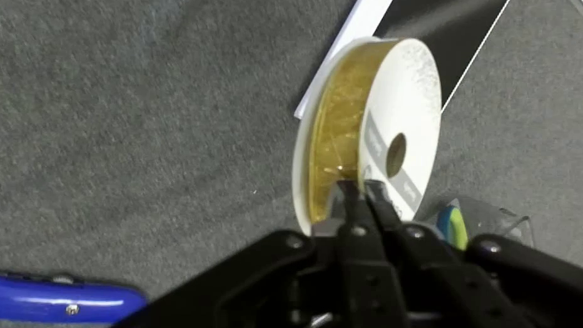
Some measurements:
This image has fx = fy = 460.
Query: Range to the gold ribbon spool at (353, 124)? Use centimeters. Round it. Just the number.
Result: 17
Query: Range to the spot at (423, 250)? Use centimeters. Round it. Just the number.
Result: 12
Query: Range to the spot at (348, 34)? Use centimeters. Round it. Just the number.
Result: 34
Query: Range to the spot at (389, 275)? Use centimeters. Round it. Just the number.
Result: 10
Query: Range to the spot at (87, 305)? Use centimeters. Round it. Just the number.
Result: 32
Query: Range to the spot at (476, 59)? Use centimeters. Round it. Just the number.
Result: 42
